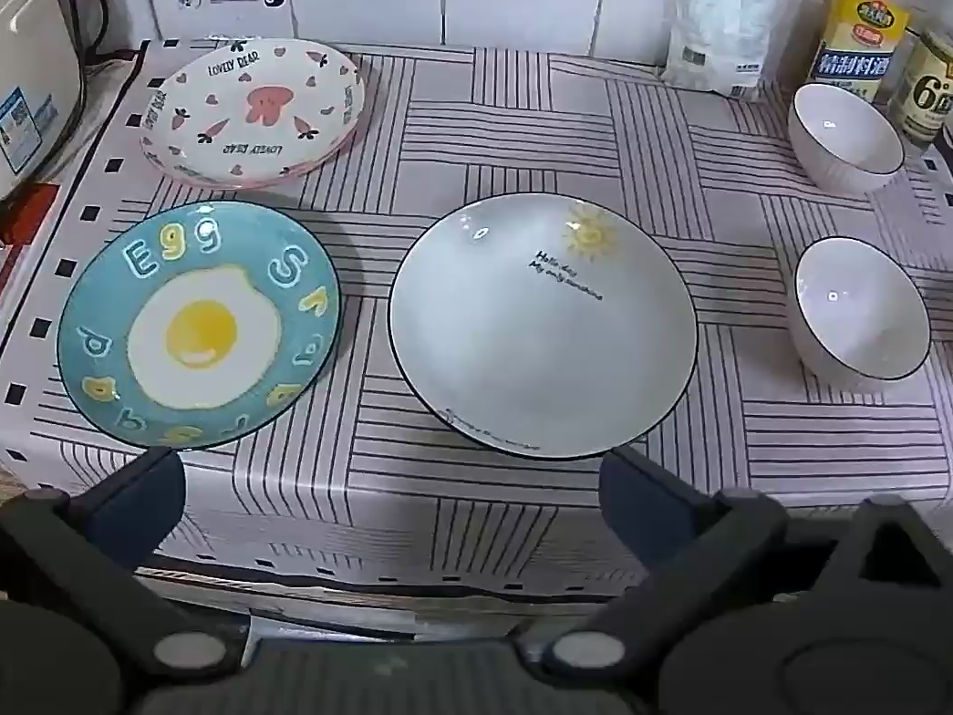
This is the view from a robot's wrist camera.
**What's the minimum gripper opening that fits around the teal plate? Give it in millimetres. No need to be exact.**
Approx. 201 mm.

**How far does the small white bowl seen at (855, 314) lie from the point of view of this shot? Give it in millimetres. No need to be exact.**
Approx. 424 mm.

